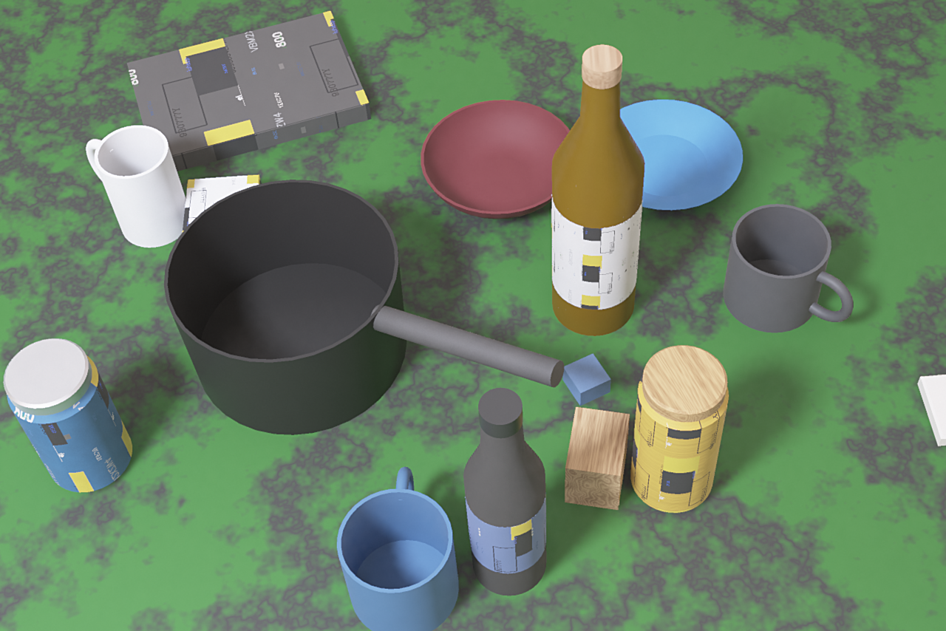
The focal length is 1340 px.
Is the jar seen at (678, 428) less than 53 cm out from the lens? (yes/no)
No
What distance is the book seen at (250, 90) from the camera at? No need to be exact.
140 cm
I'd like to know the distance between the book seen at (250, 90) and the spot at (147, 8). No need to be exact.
22 cm
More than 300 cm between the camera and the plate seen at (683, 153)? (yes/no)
No
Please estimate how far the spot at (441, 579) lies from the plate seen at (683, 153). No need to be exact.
55 cm
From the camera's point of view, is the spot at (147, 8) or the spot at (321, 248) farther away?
The spot at (147, 8)
